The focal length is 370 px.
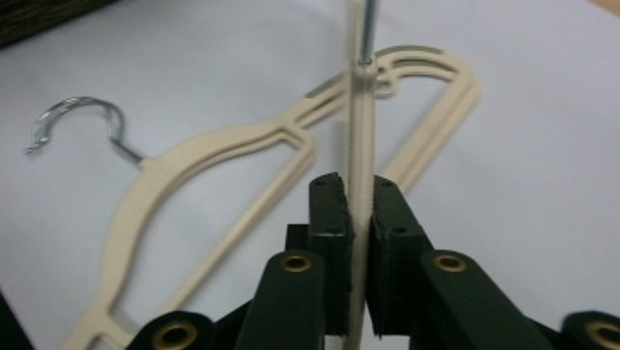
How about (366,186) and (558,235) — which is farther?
(558,235)

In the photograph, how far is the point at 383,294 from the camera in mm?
80

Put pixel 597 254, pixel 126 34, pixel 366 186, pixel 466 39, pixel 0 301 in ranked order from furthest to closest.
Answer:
pixel 466 39
pixel 126 34
pixel 597 254
pixel 0 301
pixel 366 186

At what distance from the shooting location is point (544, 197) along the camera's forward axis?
0.235 m

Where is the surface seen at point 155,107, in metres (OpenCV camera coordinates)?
(-0.105, -0.045, 0.252)

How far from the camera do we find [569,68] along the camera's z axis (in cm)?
29.9

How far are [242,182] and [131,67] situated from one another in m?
0.126

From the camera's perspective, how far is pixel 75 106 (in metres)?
0.248

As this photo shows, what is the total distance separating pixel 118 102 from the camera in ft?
0.827

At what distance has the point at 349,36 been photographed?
0.988ft

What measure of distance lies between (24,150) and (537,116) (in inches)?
13.73

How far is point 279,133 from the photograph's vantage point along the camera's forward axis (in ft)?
0.807

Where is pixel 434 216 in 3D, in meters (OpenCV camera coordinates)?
(0.076, 0.025, 0.223)

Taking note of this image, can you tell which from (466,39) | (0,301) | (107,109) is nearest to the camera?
(0,301)

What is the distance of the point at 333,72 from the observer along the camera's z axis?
28.0cm

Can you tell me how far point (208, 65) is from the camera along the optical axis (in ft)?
0.902

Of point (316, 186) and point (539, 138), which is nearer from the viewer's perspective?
point (316, 186)

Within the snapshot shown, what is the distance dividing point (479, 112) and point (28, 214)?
0.977ft

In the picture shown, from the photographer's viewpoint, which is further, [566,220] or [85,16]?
[85,16]

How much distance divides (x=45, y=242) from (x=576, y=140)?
34.8 centimetres

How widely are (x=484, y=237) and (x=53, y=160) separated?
266mm

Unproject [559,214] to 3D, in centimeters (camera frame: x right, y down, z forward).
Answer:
(15.9, 2.5, 22.9)

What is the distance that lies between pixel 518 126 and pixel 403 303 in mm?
235
